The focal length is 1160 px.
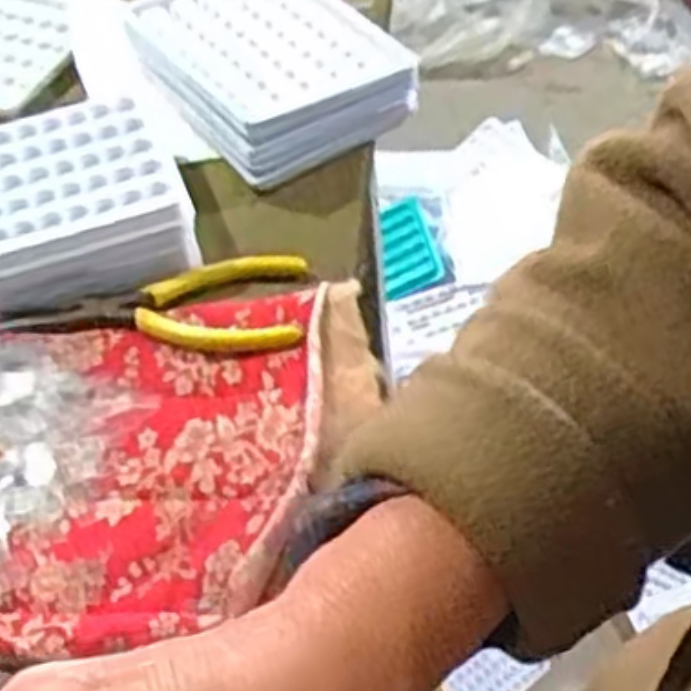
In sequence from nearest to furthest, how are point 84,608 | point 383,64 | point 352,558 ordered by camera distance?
point 352,558, point 84,608, point 383,64

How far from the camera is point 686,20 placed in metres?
1.806

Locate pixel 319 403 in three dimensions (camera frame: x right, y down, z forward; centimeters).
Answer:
(-0.9, 2.2, 43.2)

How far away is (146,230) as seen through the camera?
49.5 centimetres

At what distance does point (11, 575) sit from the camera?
39.8 cm

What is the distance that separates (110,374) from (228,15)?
0.219 m

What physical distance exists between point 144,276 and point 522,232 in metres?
0.605

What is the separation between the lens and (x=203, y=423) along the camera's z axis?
0.440 m

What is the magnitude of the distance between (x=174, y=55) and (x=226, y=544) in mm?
264

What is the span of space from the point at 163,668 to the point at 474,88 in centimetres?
163.9

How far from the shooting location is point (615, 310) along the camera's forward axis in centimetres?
31.3

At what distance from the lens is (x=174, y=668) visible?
258 mm

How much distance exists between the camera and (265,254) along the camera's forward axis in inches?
20.19

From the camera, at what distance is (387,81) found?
54.8 centimetres

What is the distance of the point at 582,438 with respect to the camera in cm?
29.0

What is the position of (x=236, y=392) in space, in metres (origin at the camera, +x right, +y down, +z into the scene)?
(-0.042, 0.019, 0.451)

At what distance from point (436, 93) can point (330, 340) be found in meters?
1.388

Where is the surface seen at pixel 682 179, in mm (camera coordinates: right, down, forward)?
(94, -45, 330)

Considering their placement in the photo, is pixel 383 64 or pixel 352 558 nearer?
pixel 352 558

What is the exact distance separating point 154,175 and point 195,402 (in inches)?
4.37

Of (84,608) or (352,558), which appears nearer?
(352,558)

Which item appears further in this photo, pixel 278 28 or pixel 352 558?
pixel 278 28

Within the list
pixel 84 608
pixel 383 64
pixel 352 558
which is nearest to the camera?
pixel 352 558
